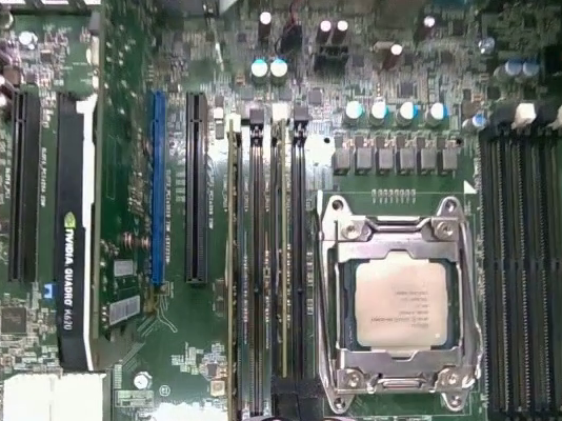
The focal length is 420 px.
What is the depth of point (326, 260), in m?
0.198
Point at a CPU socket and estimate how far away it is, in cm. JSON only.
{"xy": [402, 296], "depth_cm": 19.4}
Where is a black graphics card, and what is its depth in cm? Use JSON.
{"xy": [74, 221], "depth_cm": 13.0}
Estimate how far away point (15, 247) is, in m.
0.192
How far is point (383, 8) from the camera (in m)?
0.196
